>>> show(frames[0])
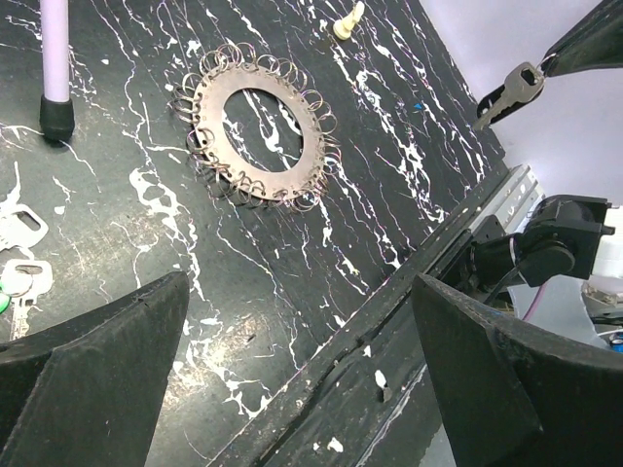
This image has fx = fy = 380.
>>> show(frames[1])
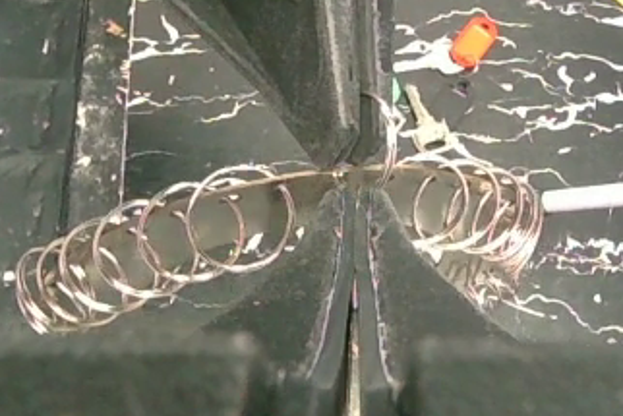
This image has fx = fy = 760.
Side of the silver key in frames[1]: right.
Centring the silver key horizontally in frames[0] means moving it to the right.
